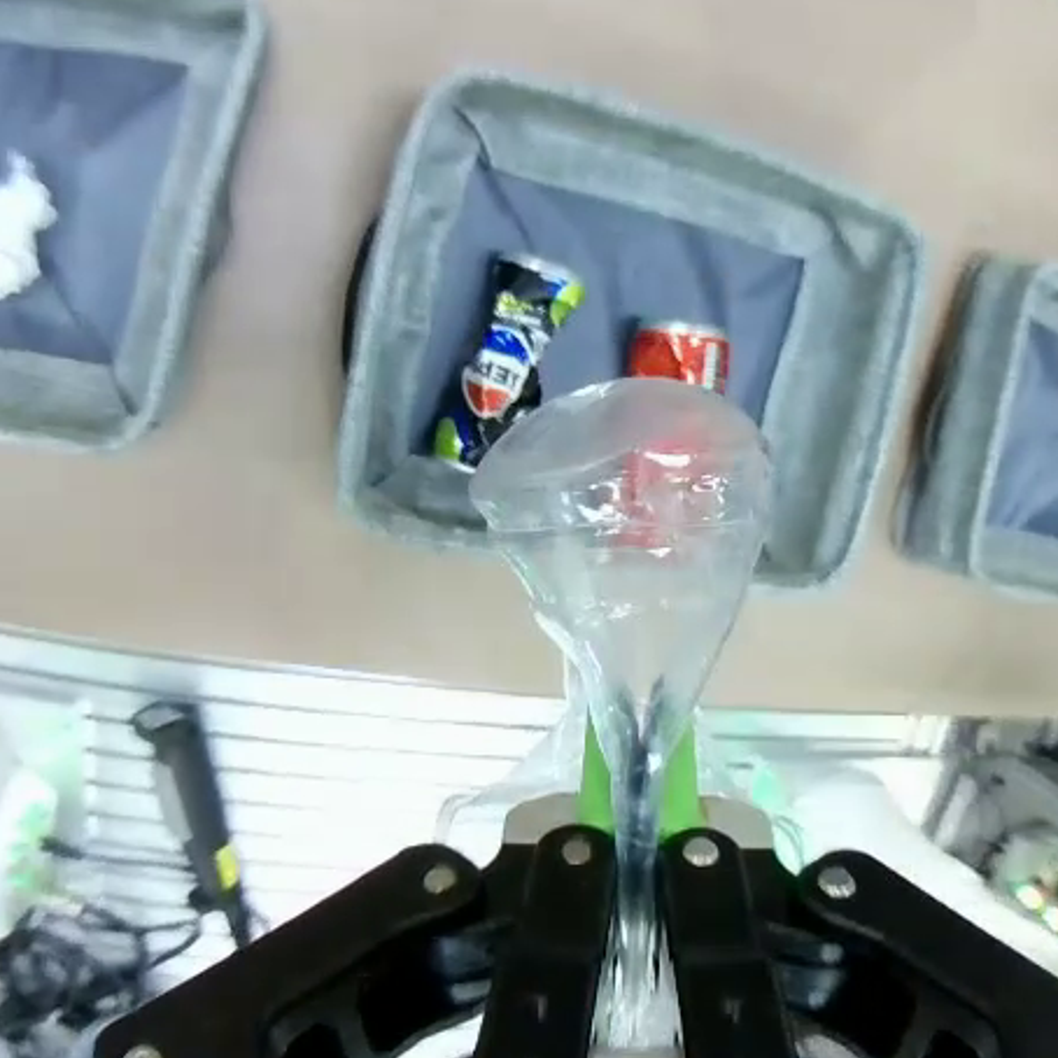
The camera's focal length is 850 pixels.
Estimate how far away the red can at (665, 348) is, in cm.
44.3
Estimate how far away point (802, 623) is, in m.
0.563
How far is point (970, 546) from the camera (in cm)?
49.3
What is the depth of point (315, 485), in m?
0.437
